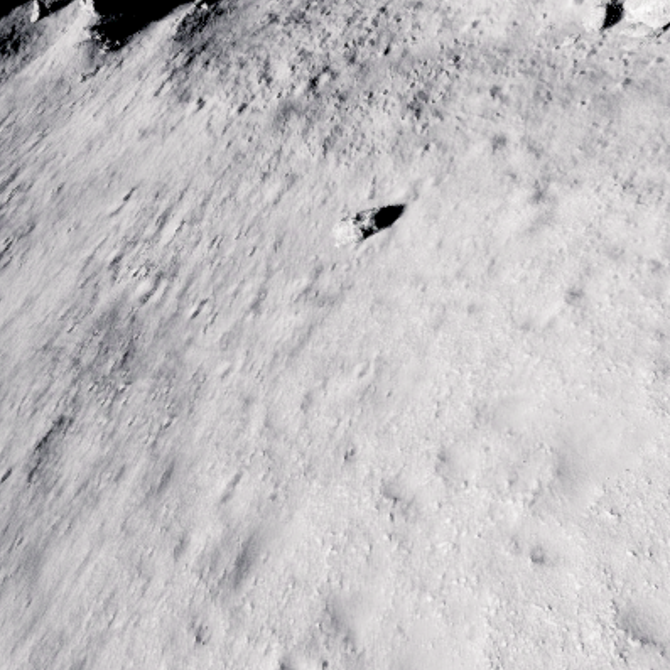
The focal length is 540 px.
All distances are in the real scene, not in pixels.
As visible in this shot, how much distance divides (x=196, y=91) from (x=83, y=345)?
20.9 meters

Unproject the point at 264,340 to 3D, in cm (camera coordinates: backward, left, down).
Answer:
(-1537, 202, 21)

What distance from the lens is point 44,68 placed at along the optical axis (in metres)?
58.6

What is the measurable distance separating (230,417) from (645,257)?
967 cm

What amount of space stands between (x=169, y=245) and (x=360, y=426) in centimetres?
1547

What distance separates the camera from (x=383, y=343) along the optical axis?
12492mm

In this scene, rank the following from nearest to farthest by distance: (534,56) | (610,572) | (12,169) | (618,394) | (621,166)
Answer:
(610,572)
(618,394)
(621,166)
(534,56)
(12,169)

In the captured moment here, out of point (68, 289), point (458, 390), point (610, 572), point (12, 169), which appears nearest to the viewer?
point (610, 572)

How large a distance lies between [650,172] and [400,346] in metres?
6.32

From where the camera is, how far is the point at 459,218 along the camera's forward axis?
47.5 feet

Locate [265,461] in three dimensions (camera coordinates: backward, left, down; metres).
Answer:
(-11.61, 1.52, 2.81)

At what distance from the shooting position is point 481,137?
1673 cm

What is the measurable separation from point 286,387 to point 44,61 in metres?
64.4

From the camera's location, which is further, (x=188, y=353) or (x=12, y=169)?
(x=12, y=169)

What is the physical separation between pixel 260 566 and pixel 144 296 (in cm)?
1444

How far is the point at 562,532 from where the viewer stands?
7126 mm

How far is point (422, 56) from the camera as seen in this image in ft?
74.7

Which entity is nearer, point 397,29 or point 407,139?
point 407,139

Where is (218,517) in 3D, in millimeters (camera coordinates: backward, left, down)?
(-11115, 2470, 3892)

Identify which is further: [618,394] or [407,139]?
[407,139]

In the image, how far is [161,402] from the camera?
52.2 ft

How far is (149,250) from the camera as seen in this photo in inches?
935

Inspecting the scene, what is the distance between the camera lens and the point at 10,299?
2633cm
